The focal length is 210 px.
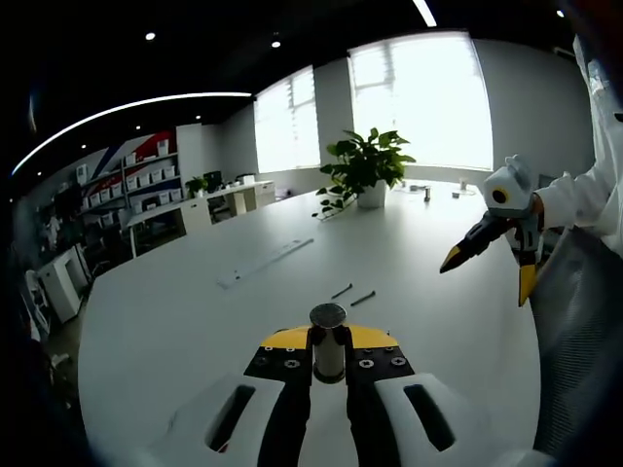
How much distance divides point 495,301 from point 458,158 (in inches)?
88.53

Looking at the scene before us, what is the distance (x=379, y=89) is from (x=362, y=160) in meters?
2.089

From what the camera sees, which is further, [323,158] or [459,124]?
[323,158]

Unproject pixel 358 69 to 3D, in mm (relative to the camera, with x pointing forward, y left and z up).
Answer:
(2106, -465, 2322)

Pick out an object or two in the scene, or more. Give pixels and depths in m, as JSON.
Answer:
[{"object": "loose cotter pins", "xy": [363, 297], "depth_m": 0.344}]

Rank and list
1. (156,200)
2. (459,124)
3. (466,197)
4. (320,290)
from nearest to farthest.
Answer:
1. (320,290)
2. (466,197)
3. (459,124)
4. (156,200)

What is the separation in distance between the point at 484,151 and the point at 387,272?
2279 mm

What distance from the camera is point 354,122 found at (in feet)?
7.983

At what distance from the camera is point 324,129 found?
9.091ft

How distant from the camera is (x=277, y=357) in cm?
7.6

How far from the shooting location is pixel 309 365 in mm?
73

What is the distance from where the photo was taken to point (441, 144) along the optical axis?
6.305ft

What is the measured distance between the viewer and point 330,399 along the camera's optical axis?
174 millimetres

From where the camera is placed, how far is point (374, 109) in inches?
88.63

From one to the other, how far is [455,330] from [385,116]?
264.7 cm

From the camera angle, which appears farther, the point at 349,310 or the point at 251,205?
the point at 251,205

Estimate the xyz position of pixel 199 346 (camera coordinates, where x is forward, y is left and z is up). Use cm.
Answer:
(24.3, 19.5, -16.8)

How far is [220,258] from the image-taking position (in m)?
0.545
